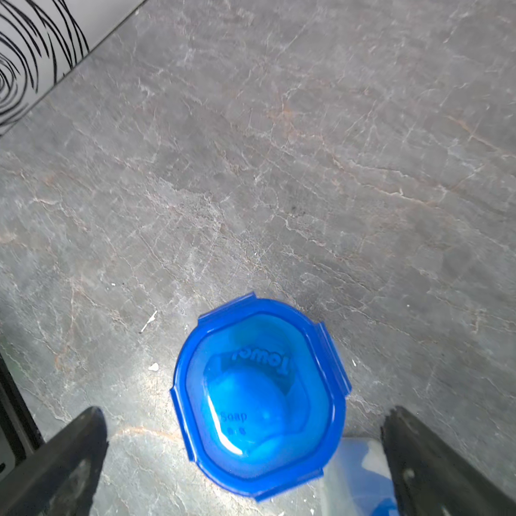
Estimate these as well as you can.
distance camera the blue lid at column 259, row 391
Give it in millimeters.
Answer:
141 millimeters
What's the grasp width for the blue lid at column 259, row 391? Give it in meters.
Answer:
0.085 meters
